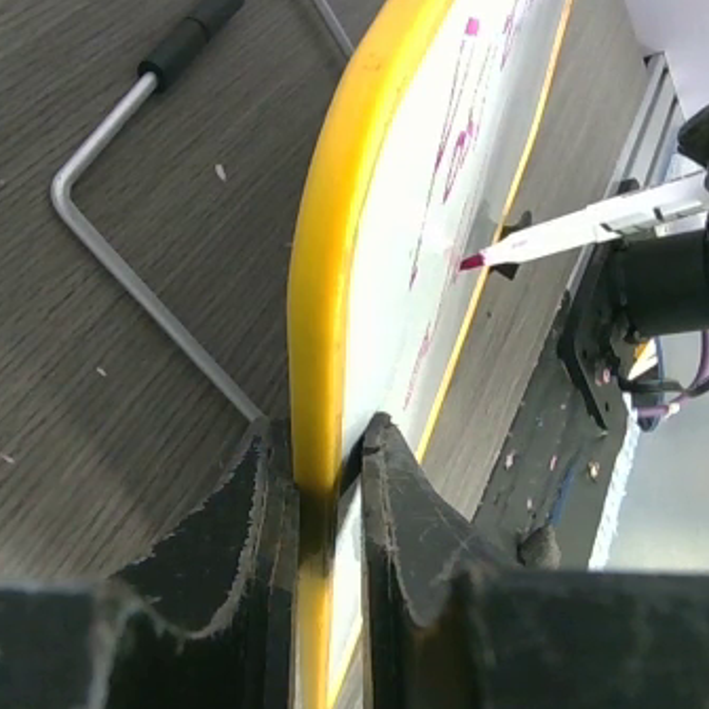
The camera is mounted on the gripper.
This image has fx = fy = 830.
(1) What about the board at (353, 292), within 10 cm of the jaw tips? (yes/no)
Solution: Yes
